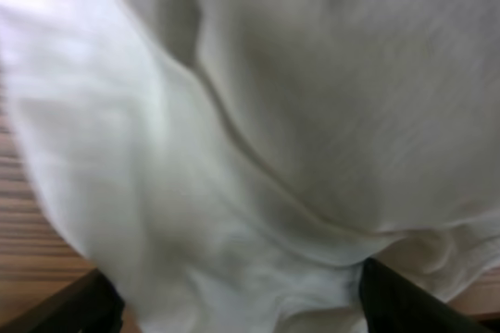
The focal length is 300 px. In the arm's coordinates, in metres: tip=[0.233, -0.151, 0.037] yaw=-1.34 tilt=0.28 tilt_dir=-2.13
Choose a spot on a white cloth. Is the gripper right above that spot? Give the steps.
White cloth: pixel (267, 141)
Spot straight below the gripper: (229, 207)
Error right in the image: about 0.015 m
Error up in the image: about 0.025 m
Image right, in the arm's axes = (cos(yaw), sin(yaw)) = (cos(-1.34), sin(-1.34)) = (0.229, -0.973)
Image up, in the arm's axes = (-sin(yaw), cos(yaw)) = (0.973, 0.229)
Move = error right * image right + error up * image up = 0.015 * (0.229, -0.973) + 0.025 * (0.973, 0.229) = (0.028, -0.009) m
Target = tip + move = (0.233, -0.151) + (0.028, -0.009) = (0.261, -0.160) m
Length of the move = sqrt(0.028^2 + (-0.009)^2) = 0.029 m
Lined up (within 0.02 m)? 0.029 >= 0.02, so no
